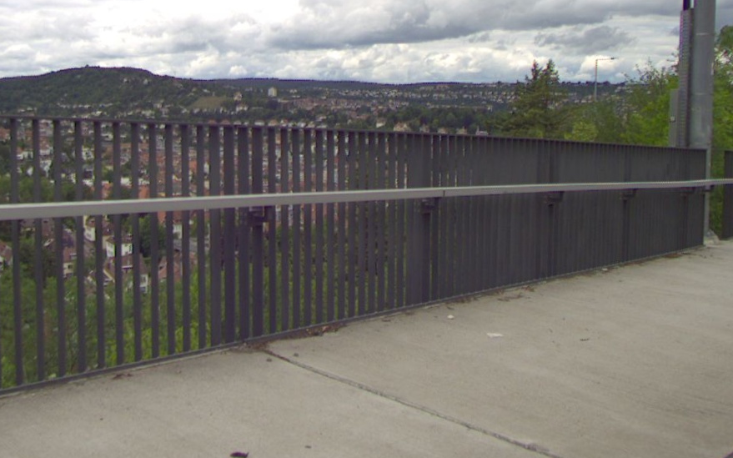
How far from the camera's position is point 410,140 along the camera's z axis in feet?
20.5

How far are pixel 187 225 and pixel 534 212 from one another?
13.6 ft

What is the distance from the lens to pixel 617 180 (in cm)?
904

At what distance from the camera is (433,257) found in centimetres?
662

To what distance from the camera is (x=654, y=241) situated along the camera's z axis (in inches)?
405

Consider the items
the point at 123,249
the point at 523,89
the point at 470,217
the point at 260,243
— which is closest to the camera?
the point at 123,249

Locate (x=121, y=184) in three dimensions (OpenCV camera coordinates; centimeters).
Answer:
(-130, -22, 426)

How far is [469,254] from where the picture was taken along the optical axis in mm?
7143

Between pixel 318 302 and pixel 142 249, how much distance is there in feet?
42.5

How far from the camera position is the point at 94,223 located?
4.00 m

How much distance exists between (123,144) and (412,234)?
9.11ft

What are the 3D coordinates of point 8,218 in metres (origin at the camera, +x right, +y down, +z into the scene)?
(-1.64, -0.03, 3.62)

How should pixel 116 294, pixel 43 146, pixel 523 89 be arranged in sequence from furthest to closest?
pixel 523 89 > pixel 116 294 > pixel 43 146

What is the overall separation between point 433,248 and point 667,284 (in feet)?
9.34

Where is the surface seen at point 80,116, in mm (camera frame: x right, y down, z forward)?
(-1452, -545, 4031)

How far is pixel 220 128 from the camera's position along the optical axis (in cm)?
477

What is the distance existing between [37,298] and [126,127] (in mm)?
36152

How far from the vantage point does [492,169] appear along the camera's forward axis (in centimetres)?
726

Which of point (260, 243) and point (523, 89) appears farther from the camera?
point (523, 89)

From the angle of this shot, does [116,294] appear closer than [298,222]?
No

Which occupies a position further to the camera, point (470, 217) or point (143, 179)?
point (470, 217)

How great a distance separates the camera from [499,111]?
258ft

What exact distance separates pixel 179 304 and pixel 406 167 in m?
12.3
